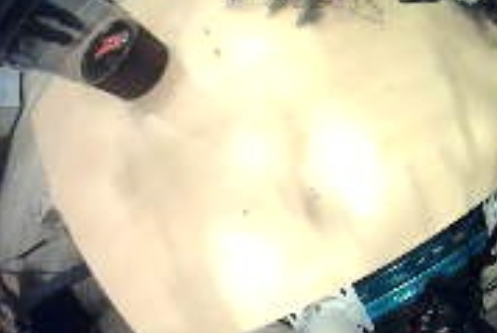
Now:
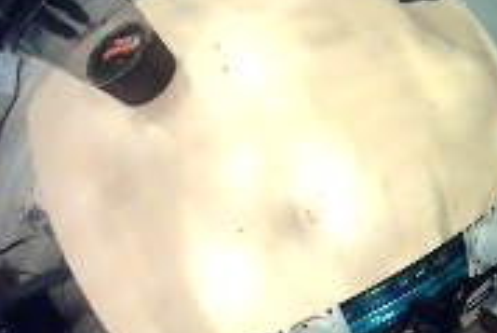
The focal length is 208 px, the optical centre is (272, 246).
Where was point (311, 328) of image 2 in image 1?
[324, 310]
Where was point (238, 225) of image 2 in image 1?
[243, 208]
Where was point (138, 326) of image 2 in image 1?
[155, 314]
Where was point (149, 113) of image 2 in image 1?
[147, 106]
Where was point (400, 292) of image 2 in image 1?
[418, 270]
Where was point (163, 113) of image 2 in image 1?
[161, 105]
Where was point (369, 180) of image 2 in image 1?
[378, 152]
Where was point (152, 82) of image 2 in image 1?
[146, 75]
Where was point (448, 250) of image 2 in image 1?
[467, 224]
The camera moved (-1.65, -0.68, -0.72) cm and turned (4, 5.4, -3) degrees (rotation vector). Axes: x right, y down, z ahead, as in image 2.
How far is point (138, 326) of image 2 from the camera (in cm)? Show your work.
In image 1: (155, 314)
Lens distortion: too large to triangulate
Estimated depth ≈ 35.2 cm
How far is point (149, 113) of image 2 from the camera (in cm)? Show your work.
In image 1: (147, 106)
Lens distortion: too large to triangulate
Estimated depth ≈ 27.3 cm
